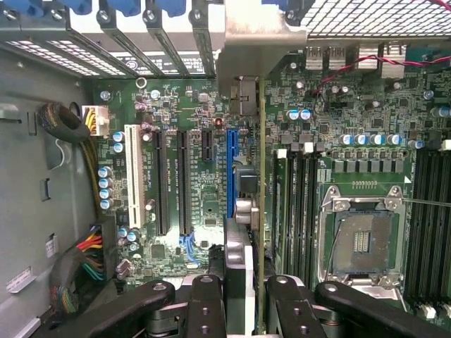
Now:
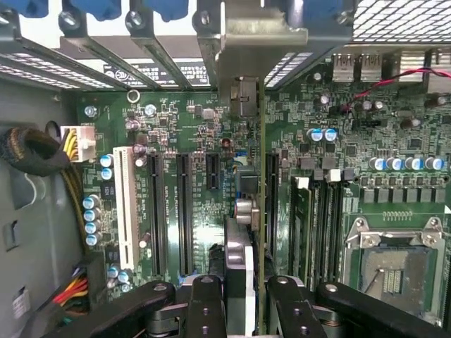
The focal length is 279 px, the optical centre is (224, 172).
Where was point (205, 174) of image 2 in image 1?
[201, 148]
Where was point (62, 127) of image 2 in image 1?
[83, 107]
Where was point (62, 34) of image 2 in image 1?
[98, 26]
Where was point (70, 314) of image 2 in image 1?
[89, 261]
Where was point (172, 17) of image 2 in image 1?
[175, 14]
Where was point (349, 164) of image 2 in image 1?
[323, 140]
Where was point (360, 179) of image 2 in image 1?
[332, 153]
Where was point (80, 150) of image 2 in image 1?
[98, 125]
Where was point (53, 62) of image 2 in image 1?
[85, 49]
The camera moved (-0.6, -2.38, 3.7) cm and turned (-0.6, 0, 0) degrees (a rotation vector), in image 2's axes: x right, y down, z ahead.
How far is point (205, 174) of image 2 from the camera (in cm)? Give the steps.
Same point in image 1: (201, 148)
Lens distortion: small
Without the rotation = (201, 148) rotated by (0.6, 0, 0) degrees = (201, 145)
Parallax in y = 145 - 174 = -29 px
Pixels from centre = 145 - 172 = -27 px
Depth = (focal length · move down - pixels from centre · move ahead) / parallax = (279 · (-2.38) - (-27) · 3.7) / (-29) = (-664.02 - (-99.9)) / (-29) = -564.12 / (-29) = 19.5 cm
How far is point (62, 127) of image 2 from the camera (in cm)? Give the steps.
Same point in image 1: (83, 107)
Lens distortion: small
Without the rotation = (83, 107) rotated by (0.6, 0, 0) degrees = (83, 104)
Parallax in y = 104 - 127 = -23 px
Pixels from centre = 104 - 172 = -68 px
Depth = (focal length · move down - pixels from centre · move ahead) / parallax = (279 · (-2.38) - (-68) · 3.7) / (-23) = (-664.02 - (-251.6)) / (-23) = -412.42 / (-23) = 17.9 cm
